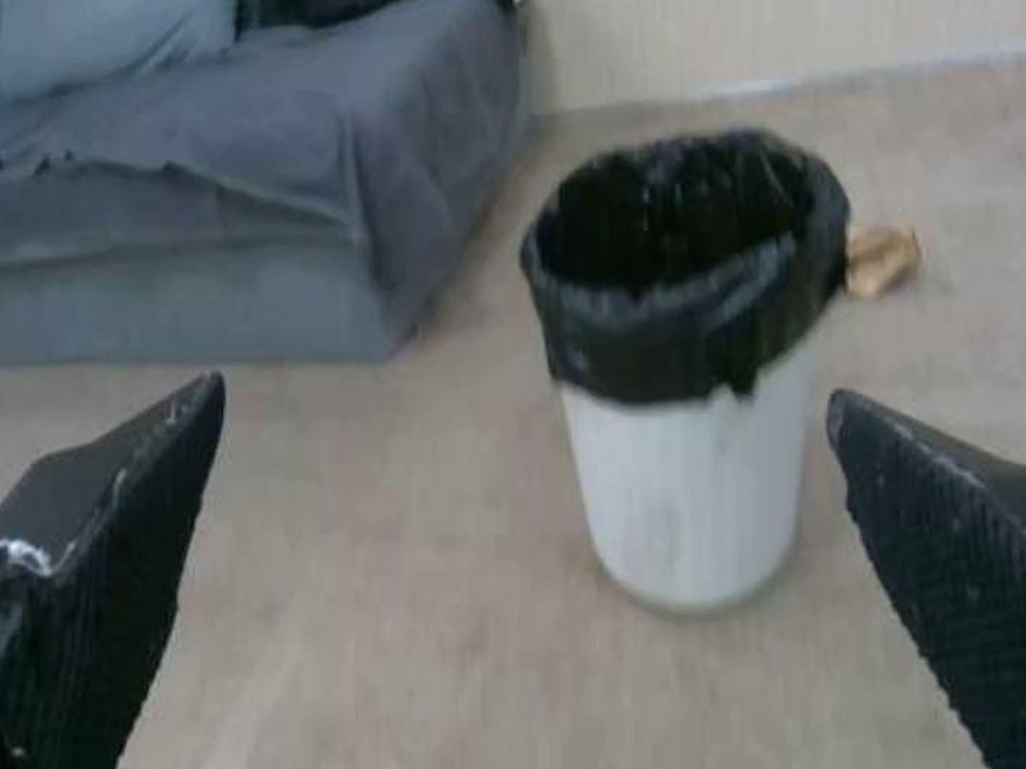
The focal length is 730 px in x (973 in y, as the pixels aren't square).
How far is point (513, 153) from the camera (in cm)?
149.8
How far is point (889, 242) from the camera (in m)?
0.88
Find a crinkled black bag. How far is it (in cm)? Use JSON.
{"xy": [683, 257], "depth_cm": 69.9}
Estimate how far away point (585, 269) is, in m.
0.67
